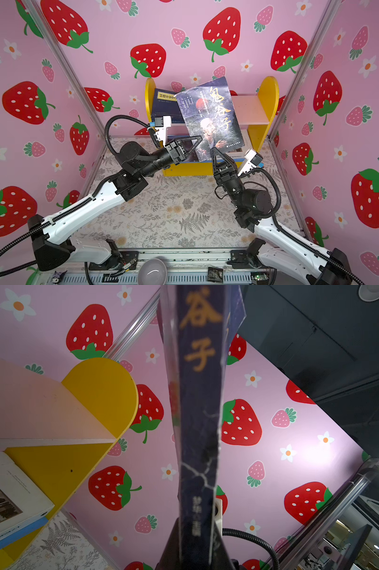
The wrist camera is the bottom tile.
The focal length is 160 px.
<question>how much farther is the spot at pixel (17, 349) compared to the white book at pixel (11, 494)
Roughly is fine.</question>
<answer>Roughly 9 cm.</answer>
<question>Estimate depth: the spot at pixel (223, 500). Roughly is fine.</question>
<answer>Roughly 61 cm.</answer>
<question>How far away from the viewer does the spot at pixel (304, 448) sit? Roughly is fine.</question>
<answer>Roughly 59 cm.</answer>
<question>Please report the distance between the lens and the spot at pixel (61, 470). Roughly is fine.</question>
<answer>Roughly 41 cm.</answer>
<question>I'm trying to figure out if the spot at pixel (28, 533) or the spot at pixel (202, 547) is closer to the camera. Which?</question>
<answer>The spot at pixel (202, 547).</answer>
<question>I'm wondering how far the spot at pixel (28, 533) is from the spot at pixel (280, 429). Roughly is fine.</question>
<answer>Roughly 79 cm.</answer>
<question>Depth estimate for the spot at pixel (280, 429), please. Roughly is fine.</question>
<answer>Roughly 60 cm.</answer>
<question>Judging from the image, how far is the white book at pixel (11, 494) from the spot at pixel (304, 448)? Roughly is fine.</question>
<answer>Roughly 87 cm.</answer>
